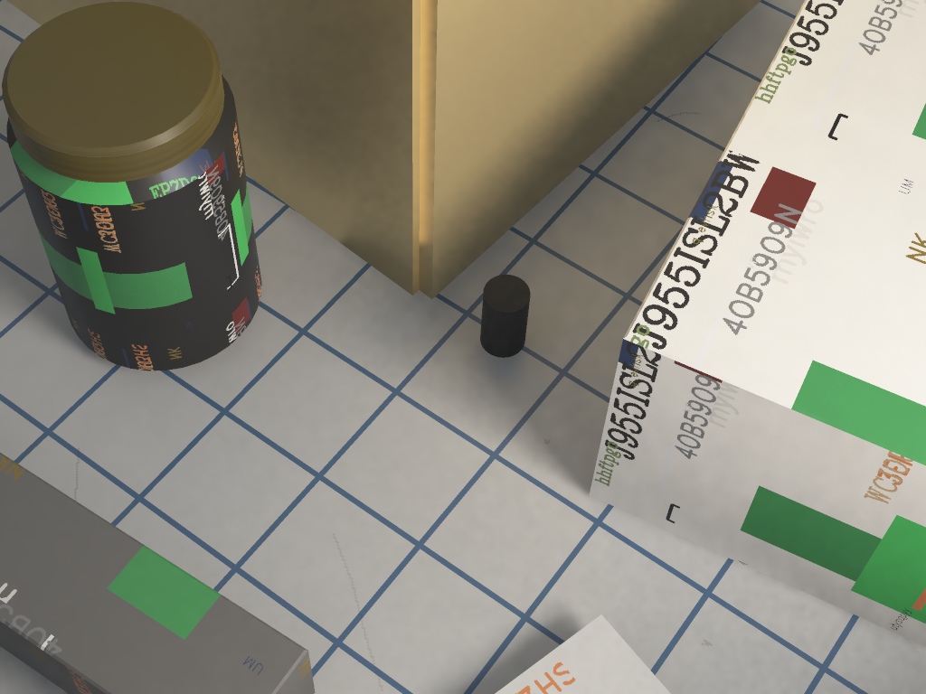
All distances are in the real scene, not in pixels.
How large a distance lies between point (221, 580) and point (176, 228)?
4.50 inches

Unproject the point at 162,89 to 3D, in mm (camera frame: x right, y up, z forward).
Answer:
(-89, 76, 419)

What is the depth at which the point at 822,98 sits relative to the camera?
45.4 centimetres

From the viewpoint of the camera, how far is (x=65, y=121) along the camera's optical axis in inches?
16.19

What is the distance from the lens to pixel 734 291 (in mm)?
410

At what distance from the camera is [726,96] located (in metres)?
0.584

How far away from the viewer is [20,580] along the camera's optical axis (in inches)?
16.43

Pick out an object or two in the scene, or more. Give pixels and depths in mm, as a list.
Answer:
- jar (136, 182): 420 mm

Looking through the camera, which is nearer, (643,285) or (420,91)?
(420,91)

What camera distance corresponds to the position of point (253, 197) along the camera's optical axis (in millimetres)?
547

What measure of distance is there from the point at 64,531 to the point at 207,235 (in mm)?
101

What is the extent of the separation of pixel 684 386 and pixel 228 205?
15.6 centimetres

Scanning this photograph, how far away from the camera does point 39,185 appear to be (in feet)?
1.388

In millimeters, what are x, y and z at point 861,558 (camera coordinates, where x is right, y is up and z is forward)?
(120, -64, 429)

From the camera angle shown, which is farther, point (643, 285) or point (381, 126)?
point (643, 285)

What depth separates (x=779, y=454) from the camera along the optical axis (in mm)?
408

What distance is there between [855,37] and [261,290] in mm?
226

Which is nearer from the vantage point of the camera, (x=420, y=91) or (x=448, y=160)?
(x=420, y=91)
